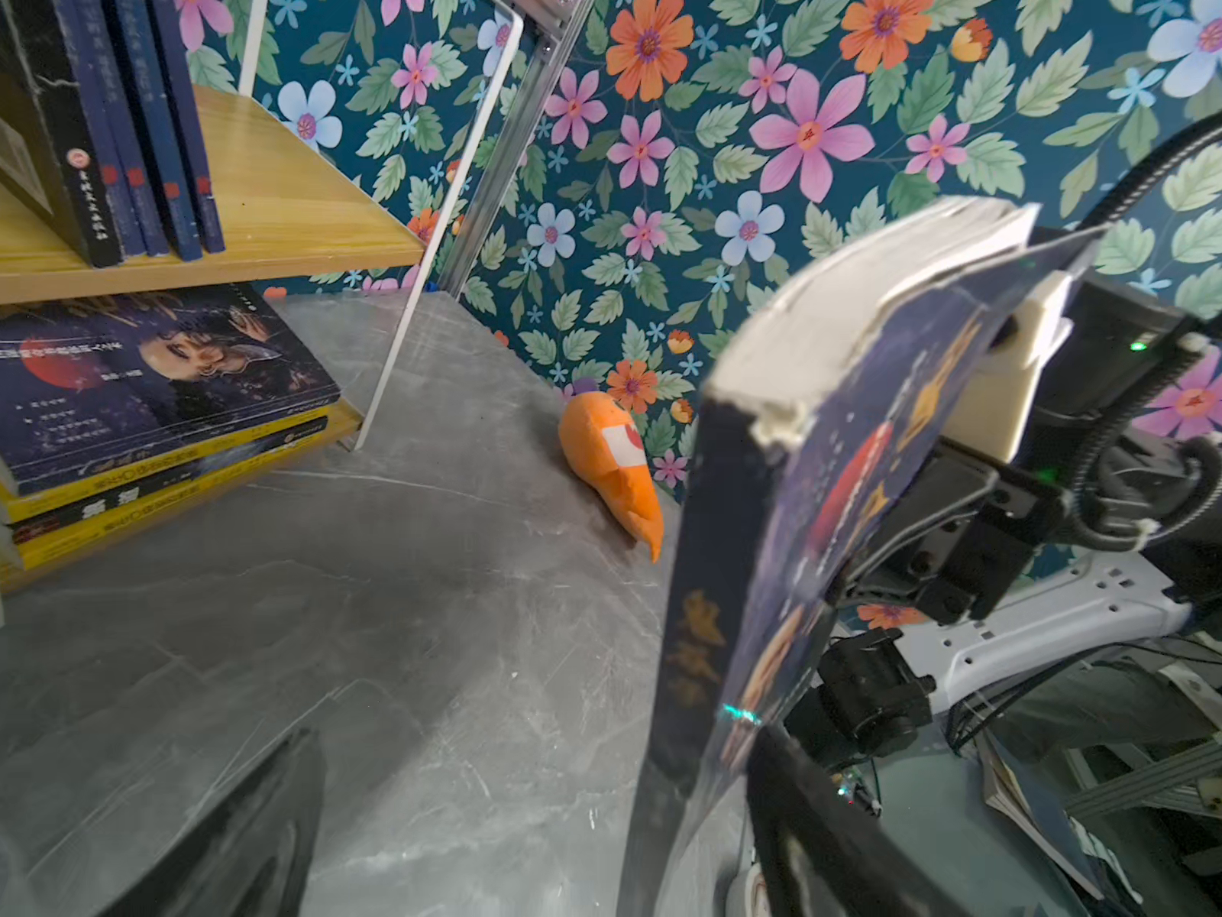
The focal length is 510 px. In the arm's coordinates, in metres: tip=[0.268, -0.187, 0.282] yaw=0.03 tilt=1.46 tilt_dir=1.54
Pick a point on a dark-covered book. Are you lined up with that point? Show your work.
Dark-covered book: at (773, 509)
Where the gripper would land if lowered straight down: (535, 760)
Offset right in the image ≈ 0.002 m
Offset up in the image ≈ 0.001 m
Image right, in the arm's axes = (cos(yaw), sin(yaw)) = (cos(0.03), sin(0.03)) = (1.000, 0.030)
Image up, in the arm's axes = (-sin(yaw), cos(yaw)) = (-0.030, 1.000)
Move = offset right · image right + offset up · image up = 0.002 · (1.000, 0.030) + 0.001 · (-0.030, 1.000) = (0.002, 0.001) m
Target = tip + move = (0.268, -0.187) + (0.002, 0.001) = (0.270, -0.186) m
Distance to move = √(0.002² + 0.001²) = 0.002 m
Lined up (within 0.02 m)? 0.002 < 0.02, so yes
